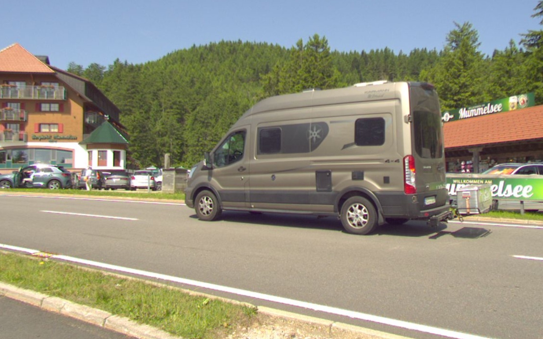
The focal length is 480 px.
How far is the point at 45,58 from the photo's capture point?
7358cm

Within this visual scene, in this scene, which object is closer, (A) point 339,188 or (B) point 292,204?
(A) point 339,188

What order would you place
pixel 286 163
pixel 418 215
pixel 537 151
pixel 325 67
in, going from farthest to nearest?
pixel 325 67 → pixel 537 151 → pixel 286 163 → pixel 418 215

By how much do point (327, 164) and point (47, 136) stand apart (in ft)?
224

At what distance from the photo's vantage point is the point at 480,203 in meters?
8.64

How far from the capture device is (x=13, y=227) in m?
10.4

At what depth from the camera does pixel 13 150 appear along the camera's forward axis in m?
68.1

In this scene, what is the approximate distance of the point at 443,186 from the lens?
7.65 metres

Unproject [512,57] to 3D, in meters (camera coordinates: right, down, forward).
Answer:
(38.44, -17.40, 75.04)

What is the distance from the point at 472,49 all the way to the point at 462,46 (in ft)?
5.04

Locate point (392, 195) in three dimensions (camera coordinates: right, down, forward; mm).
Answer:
(2134, 440, 8445)

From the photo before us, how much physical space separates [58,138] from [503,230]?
6931 centimetres

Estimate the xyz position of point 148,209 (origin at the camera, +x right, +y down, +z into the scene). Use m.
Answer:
(-3.52, 1.12, 14.03)

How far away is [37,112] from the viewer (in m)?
68.6

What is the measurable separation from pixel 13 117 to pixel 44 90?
214 inches

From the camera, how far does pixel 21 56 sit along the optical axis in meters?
68.2

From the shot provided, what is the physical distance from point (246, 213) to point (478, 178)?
15.1 ft

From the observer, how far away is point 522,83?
74347 mm

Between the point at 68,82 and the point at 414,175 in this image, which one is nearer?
the point at 414,175

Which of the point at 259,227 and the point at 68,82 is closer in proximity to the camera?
the point at 259,227

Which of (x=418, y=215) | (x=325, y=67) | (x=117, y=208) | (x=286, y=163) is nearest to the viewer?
(x=418, y=215)

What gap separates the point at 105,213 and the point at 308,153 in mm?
6451

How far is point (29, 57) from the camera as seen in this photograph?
6811cm
